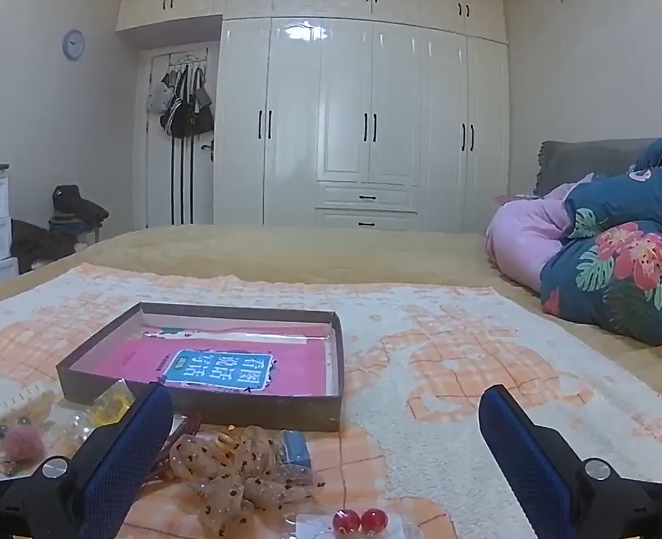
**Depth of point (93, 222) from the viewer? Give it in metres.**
Along the camera's viewing axis, point (93, 222) is 2.15 metres out.

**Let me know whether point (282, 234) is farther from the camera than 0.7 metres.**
yep

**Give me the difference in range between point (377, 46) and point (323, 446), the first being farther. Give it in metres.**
Relative to point (323, 446), point (377, 46) is further back by 2.29 metres.

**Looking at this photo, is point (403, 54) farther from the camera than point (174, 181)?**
nope

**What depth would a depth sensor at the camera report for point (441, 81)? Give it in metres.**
The camera sees point (441, 81) at a depth of 2.66 metres.

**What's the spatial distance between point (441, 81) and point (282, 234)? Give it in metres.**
A straight line from point (441, 81) to point (282, 234) would be 2.04 metres long.

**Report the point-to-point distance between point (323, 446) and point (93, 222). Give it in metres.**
From point (323, 446) to point (93, 222) it is 2.47 metres.

